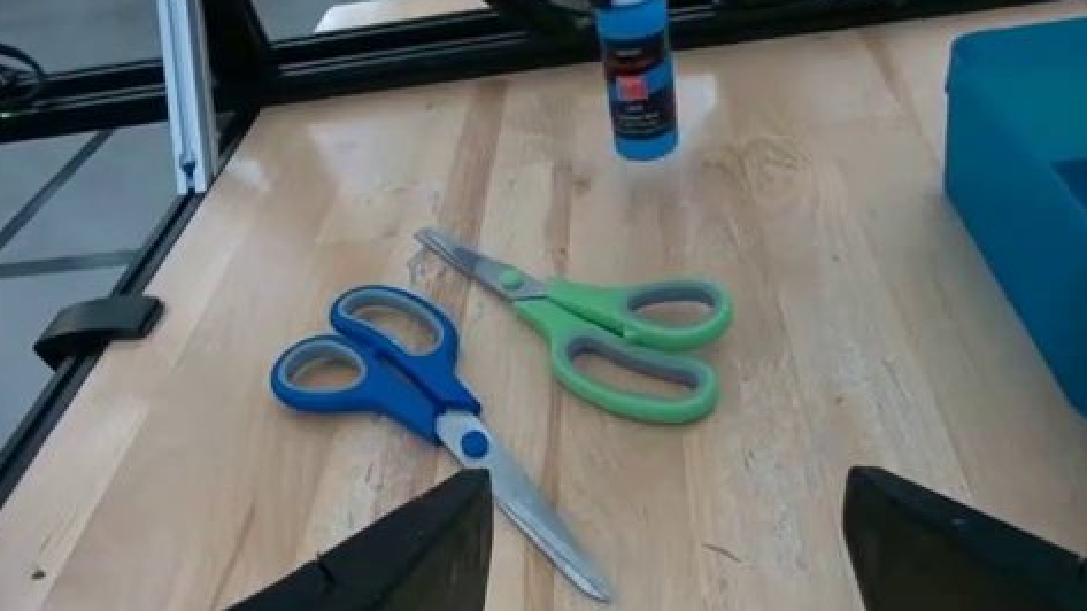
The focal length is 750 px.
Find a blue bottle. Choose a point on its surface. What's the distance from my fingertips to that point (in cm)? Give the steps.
Where the fingertips would meet: at (665, 495), depth ≈ 10.9 cm
Blue bottle: at (633, 12), depth ≈ 33.7 cm
Forward = object depth - fingertip depth = 33.7 - 10.9 = 22.8 cm
Right of the fingertips ≈ 0.8 cm
Down from the fingertips ≈ -18.0 cm
Straight-line distance = √(forward² + right² + down²) = √(22.8² + 0.8² + (-18.0)²) = 29.1 cm
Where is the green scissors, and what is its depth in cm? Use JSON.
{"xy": [582, 315], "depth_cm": 31.9}
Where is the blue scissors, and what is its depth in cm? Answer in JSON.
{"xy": [410, 387], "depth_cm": 30.8}
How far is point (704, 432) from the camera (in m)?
0.280
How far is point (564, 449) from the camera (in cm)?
28.4
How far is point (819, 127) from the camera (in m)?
0.418
